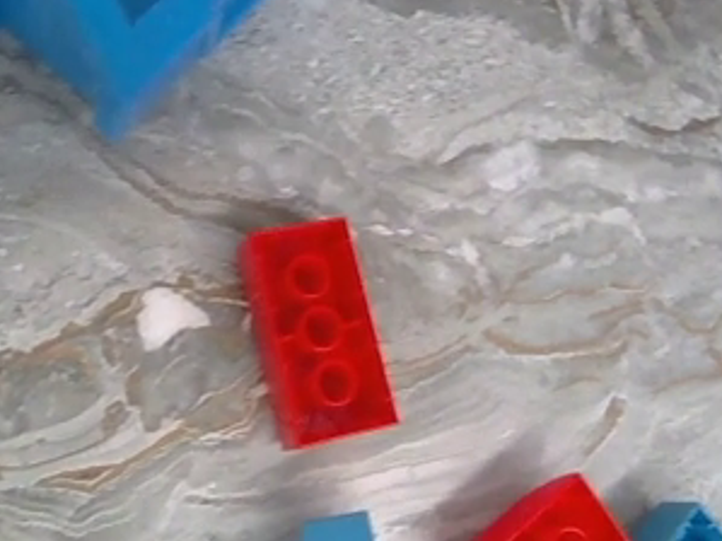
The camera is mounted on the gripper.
Q1. Measure the width of the loose red lego at (322, 332) from the image. Answer in a sentence.
A1. The loose red lego at (322, 332) has a width of 0.036 m.

Q2. Quick one: depth of the tabletop at (686, 64)? Answer in a sentence.
A2. The image puts the tabletop at (686, 64) at a depth of 0.368 m.

Q3. What's the span of the loose red lego at (322, 332) along its longest direction? Answer in a sentence.
A3. A ruler laid along the loose red lego at (322, 332) would read about 0.064 m.

